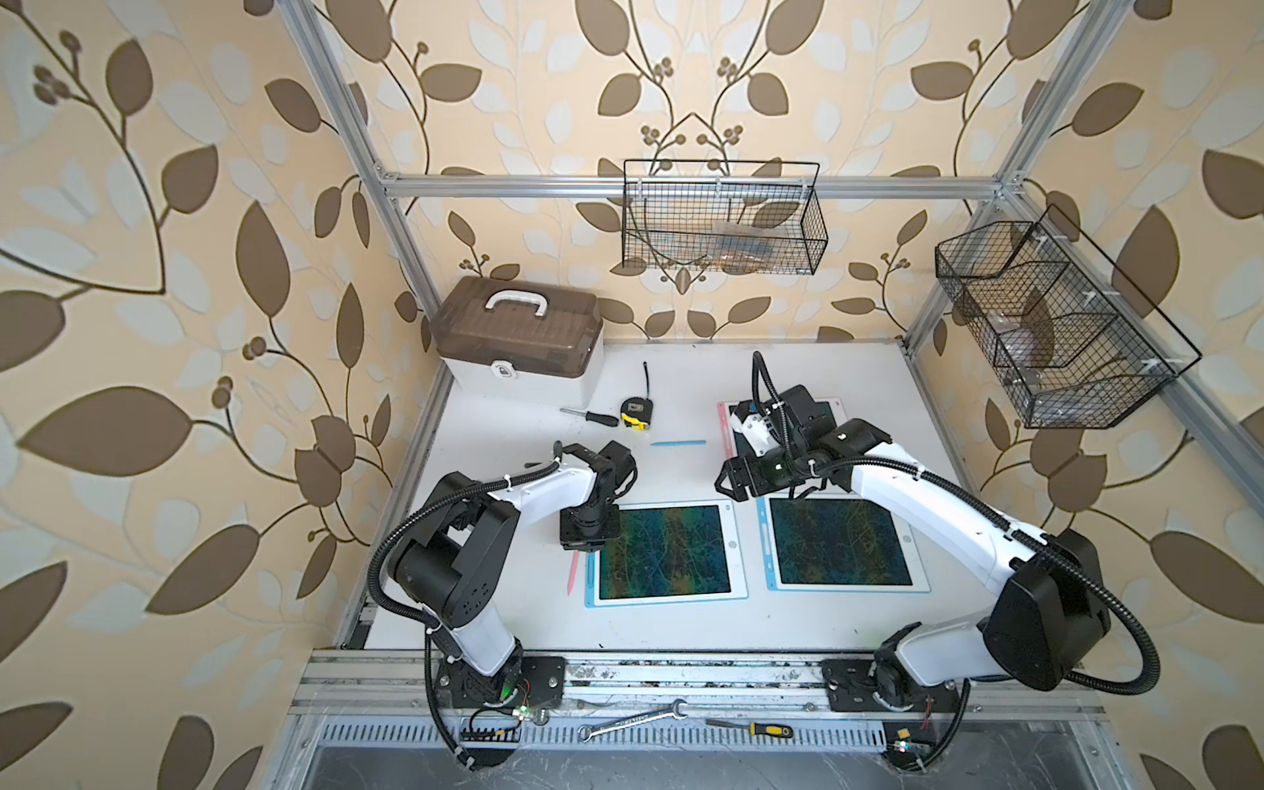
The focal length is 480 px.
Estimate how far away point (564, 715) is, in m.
0.734
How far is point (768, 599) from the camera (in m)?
0.853
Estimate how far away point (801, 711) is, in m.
0.742
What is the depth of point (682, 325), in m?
1.238
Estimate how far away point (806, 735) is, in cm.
72.1
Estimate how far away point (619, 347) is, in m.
1.233
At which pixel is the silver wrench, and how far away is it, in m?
(636, 722), 0.722 m
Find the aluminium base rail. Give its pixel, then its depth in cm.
(607, 702), 74.5 cm
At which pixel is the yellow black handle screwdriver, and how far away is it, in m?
(756, 729), 0.712 m
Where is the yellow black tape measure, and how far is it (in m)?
(636, 413), 1.054 m
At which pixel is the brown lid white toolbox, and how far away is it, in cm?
(540, 343), 94.5 cm
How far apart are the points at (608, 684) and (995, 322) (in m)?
0.885
